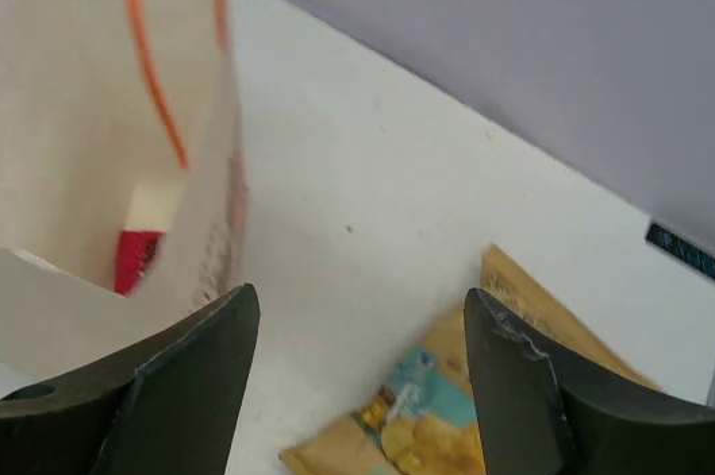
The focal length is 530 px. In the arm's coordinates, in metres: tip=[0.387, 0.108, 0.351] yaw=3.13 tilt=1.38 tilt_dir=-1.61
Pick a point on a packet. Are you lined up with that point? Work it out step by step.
Packet: pixel (396, 468)
Where the gripper would land if lowered straight down: (317, 437)
Error right in the image: about 0.057 m
Error up in the image: about -0.022 m
Image right, in the arm's axes = (cos(yaw), sin(yaw)) = (cos(3.13), sin(3.13)) = (-1.000, 0.012)
Image up, in the arm's axes = (-sin(yaw), cos(yaw)) = (-0.012, -1.000)
Move = error right * image right + error up * image up = 0.057 * (-1.000, 0.012) + (-0.022) * (-0.012, -1.000) = (-0.057, 0.023) m
Target = tip + move = (0.387, 0.108) + (-0.057, 0.023) = (0.330, 0.131) m
Length of the move = sqrt((-0.057)^2 + 0.023^2) = 0.061 m
Lined up (within 0.02 m)? 0.061 >= 0.02, so no
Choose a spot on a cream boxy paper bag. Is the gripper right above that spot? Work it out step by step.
Cream boxy paper bag: pixel (77, 58)
Where the gripper would land if lowered straight down: (317, 437)
Error right in the image: about -0.176 m
Error up in the image: about 0.207 m
Image right, in the arm's axes = (cos(yaw), sin(yaw)) = (cos(3.13), sin(3.13)) = (-1.000, 0.012)
Image up, in the arm's axes = (-sin(yaw), cos(yaw)) = (-0.012, -1.000)
Move = error right * image right + error up * image up = -0.176 * (-1.000, 0.012) + 0.207 * (-0.012, -1.000) = (0.174, -0.209) m
Target = tip + move = (0.387, 0.108) + (0.174, -0.209) = (0.561, -0.101) m
Length of the move = sqrt(0.174^2 + (-0.209)^2) = 0.272 m
Lined up (within 0.02 m)? 0.272 >= 0.02, so no
